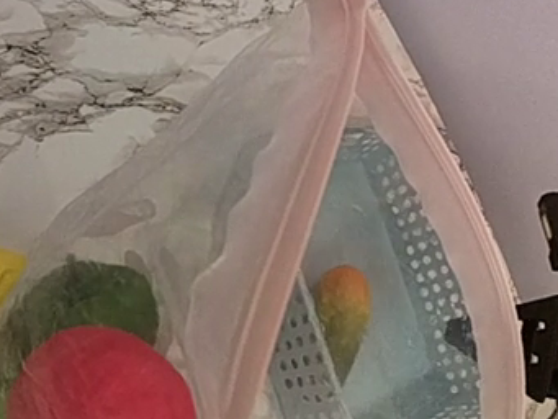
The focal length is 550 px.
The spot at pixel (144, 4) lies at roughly 19.5 in from the camera.
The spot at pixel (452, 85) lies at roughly 29.3 in from the camera.
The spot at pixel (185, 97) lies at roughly 19.0 in from the camera.
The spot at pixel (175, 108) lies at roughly 18.6 in from the camera.
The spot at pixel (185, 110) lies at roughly 18.4 in from the camera.
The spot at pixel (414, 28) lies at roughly 30.1 in from the camera.
